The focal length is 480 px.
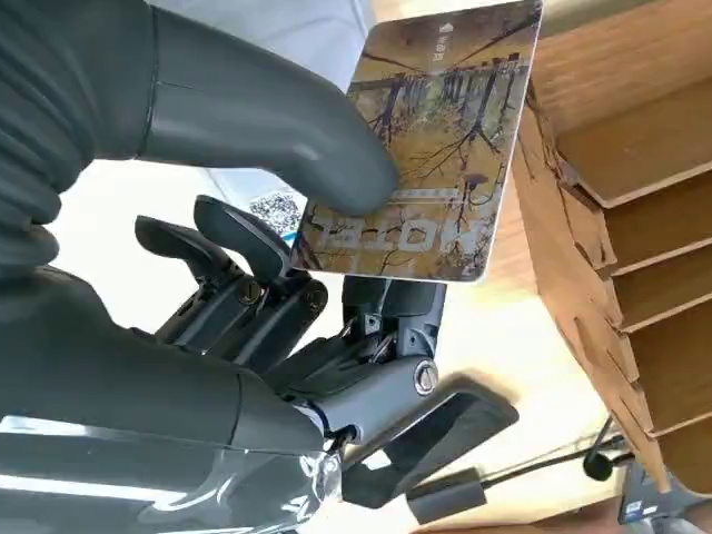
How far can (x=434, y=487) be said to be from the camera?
1.584 feet

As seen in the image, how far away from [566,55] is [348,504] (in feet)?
1.441

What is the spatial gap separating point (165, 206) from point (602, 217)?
20.6 centimetres

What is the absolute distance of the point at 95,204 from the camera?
0.247 meters

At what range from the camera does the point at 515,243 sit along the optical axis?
0.306 meters

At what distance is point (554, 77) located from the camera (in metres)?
0.213

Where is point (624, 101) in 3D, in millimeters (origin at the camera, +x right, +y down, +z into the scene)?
(129, -79, 221)

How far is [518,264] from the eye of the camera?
0.319 meters

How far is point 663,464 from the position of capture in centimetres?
21.4

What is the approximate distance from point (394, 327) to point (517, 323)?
0.840ft

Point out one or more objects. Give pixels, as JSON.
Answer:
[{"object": "card", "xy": [419, 145]}]

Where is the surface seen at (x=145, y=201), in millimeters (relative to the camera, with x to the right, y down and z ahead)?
(-106, -33, 251)

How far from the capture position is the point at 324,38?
212mm

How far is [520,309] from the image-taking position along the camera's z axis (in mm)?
349
